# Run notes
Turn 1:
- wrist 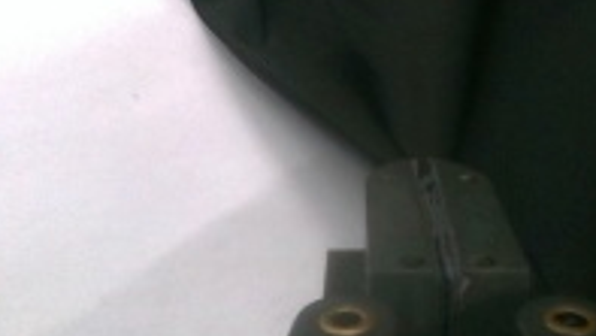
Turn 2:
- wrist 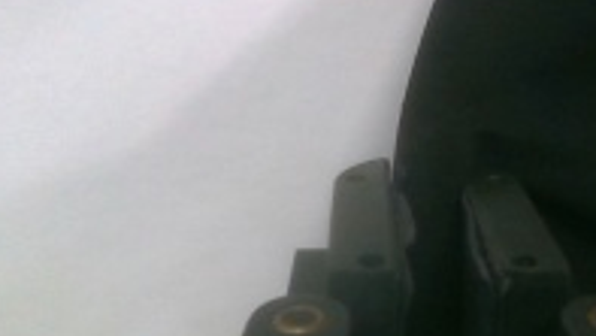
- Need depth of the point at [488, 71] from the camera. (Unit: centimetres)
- Close to 14.3cm.
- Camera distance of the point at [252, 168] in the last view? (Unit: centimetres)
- Approximately 14.9cm.
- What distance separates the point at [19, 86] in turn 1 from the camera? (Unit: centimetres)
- Roughly 13.9cm from the viewpoint.
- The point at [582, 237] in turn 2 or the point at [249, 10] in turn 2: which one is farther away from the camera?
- The point at [249, 10] in turn 2, it's more distant.
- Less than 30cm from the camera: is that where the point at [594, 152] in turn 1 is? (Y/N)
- Y.
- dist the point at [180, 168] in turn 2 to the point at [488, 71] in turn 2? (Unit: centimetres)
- approx 7.1cm
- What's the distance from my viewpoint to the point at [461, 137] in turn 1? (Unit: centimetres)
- Around 12.4cm.
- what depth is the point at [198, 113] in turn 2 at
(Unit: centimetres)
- It's roughly 15.0cm from the lens.
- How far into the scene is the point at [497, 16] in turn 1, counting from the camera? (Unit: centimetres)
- I'd say 15.2cm.
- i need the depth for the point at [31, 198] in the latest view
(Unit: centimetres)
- Approximately 14.1cm.
